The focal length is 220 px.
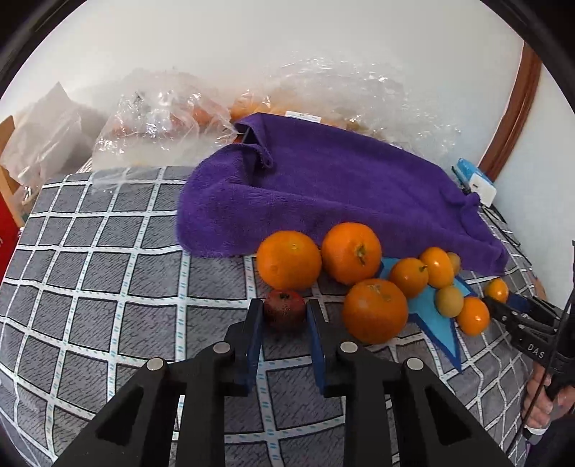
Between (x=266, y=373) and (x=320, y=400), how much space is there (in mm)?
33

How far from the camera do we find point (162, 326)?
4.17 inches

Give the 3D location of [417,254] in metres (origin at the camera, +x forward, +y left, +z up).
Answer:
(0.172, -0.119, -0.004)

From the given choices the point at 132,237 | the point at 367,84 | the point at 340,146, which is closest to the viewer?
the point at 132,237

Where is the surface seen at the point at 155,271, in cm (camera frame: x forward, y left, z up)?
(12.7, 8.5, -1.5)

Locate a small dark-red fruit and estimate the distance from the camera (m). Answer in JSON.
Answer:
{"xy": [285, 310], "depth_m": 0.113}

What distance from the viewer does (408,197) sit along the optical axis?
255 mm

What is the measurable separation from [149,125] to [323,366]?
28.9cm

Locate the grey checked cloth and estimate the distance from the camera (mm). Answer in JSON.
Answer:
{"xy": [108, 280], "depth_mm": 114}

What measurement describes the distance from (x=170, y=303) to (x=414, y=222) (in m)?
0.19

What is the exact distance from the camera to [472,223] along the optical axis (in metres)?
0.23

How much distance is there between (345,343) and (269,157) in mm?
194

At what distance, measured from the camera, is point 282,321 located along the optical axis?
4.43 inches

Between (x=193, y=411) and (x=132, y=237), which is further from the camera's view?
(x=132, y=237)

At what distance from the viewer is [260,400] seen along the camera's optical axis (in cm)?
9.3

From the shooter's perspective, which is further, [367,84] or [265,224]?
[367,84]

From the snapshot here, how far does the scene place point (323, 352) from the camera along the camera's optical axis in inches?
3.01

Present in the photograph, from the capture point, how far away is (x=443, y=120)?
1.042 feet

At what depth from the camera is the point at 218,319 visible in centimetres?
11.7
